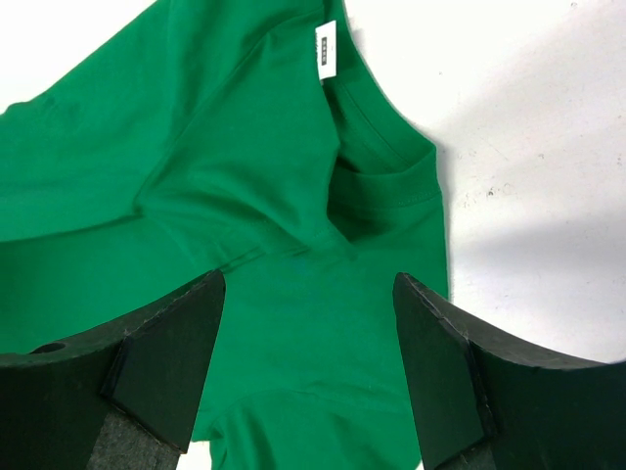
To sit at the horizontal centre of the frame, the t-shirt at column 194, row 151 should move right.
The small white label at column 327, row 31 is placed, relative to the t-shirt at column 194, row 151, to the right in this shot.
The vertical direction in the picture that takes the small white label at column 327, row 31 to the t-shirt at column 194, row 151 is down.
